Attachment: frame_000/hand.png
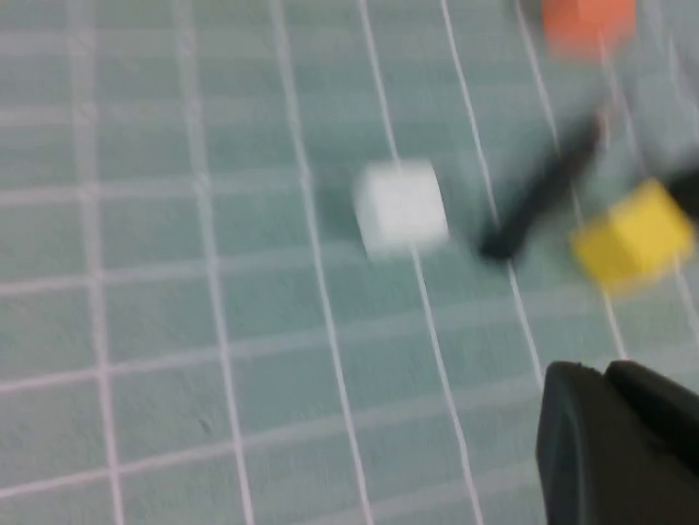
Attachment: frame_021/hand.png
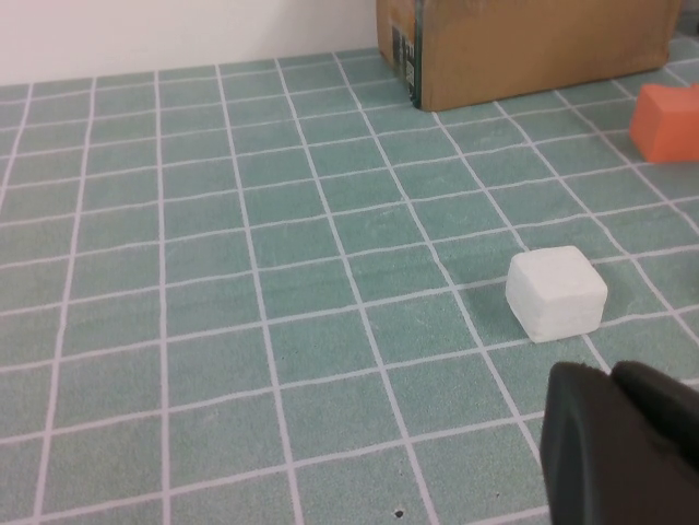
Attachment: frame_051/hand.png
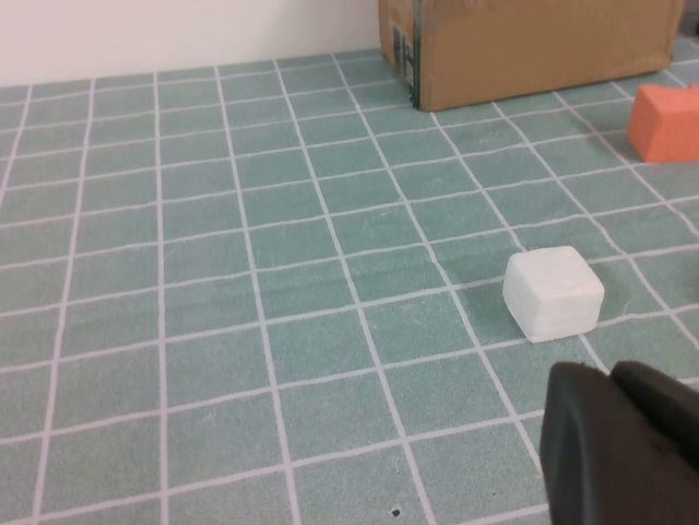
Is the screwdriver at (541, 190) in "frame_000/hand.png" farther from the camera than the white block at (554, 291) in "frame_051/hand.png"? Yes.
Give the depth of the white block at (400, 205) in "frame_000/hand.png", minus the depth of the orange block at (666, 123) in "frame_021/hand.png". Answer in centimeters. -10.0 cm.
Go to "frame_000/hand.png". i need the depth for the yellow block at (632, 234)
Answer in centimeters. 32.4 cm.
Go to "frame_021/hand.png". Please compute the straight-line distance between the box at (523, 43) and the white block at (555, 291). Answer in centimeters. 23.6 cm.
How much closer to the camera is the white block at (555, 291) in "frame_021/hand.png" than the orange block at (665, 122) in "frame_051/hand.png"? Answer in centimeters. 10.5 cm.
